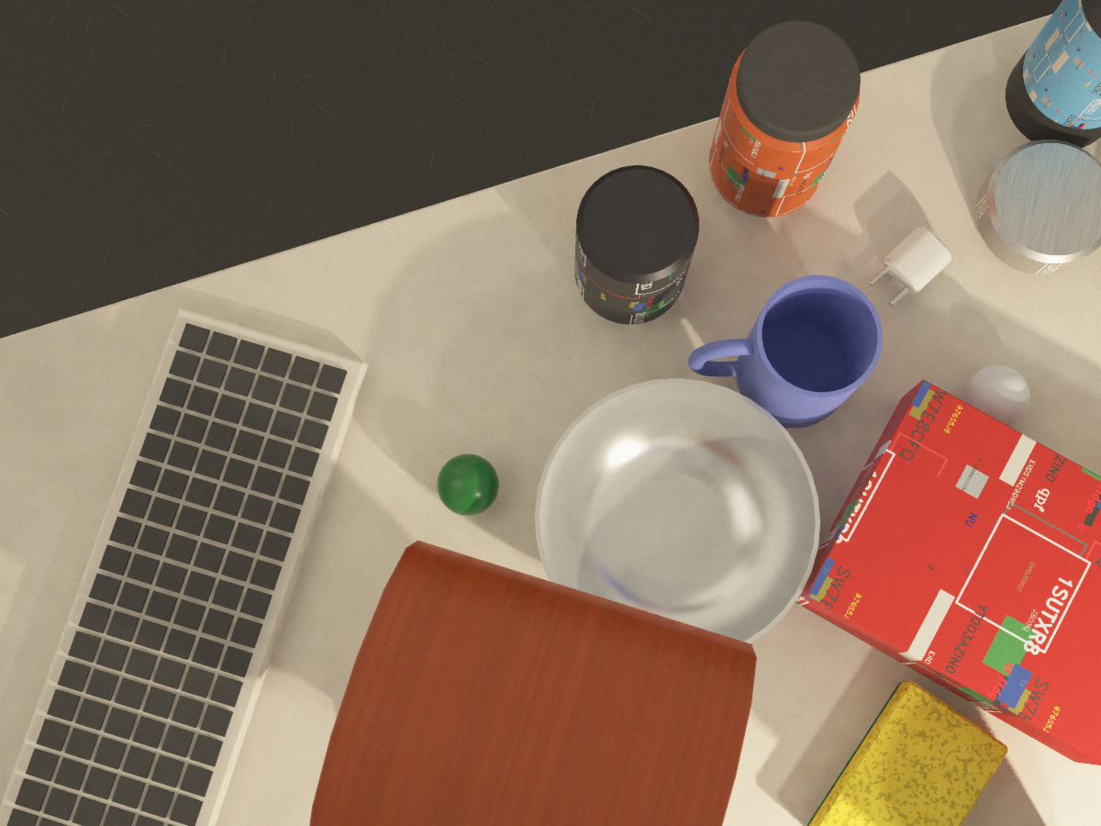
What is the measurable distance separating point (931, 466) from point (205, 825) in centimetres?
50.0

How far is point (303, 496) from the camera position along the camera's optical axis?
3.123 feet

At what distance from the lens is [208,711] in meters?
0.93

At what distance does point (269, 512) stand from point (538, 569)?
6.96 inches

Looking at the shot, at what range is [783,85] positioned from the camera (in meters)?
0.86

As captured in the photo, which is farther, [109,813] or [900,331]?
[900,331]

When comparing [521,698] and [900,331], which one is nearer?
[521,698]

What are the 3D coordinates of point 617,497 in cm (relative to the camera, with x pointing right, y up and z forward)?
(4.3, -5.5, 96.3)

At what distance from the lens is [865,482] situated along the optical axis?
36.04 inches

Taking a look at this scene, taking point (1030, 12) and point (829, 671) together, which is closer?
point (829, 671)

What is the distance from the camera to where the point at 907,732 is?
91.3 cm

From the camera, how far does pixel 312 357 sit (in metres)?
0.97

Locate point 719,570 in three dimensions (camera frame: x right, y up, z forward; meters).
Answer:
(0.109, -0.101, 0.954)

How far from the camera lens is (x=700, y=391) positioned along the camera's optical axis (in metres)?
0.93

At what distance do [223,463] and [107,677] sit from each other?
15.1 centimetres

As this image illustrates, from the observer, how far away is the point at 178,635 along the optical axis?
3.072 ft

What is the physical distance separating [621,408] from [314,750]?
11.45 inches
